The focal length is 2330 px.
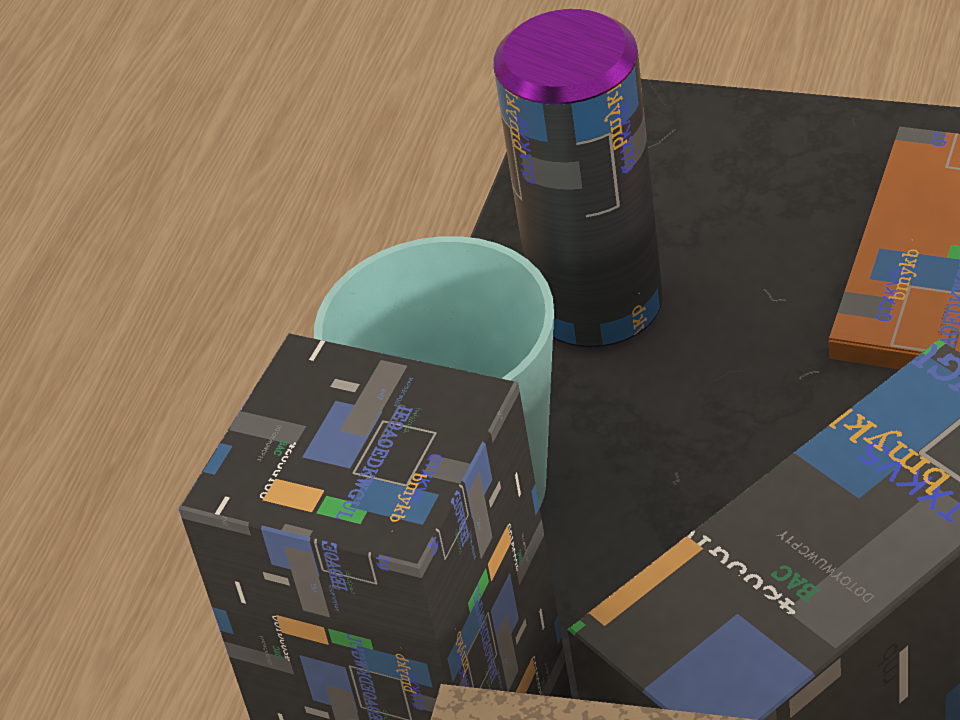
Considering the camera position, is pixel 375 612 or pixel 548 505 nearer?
pixel 375 612

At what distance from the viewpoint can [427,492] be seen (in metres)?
0.627

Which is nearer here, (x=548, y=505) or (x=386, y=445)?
(x=386, y=445)

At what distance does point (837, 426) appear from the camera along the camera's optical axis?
745 millimetres

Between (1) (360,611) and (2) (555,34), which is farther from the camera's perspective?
(2) (555,34)

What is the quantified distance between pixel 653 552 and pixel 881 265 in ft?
0.530

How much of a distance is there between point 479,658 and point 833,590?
4.42 inches

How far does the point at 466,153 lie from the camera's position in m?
2.343

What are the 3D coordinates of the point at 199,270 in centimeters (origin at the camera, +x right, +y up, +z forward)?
(-27.4, 8.7, 227.3)

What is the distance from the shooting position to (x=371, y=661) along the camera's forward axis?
2.145 ft

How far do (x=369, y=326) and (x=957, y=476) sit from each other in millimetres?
234

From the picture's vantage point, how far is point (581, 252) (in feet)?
2.902

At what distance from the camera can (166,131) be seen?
242.9cm

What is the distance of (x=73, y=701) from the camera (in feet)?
6.313

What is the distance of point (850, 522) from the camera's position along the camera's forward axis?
0.717 metres

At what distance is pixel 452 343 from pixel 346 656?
0.236 m

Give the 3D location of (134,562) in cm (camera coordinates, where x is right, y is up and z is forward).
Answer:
(-30.0, -17.6, 202.1)

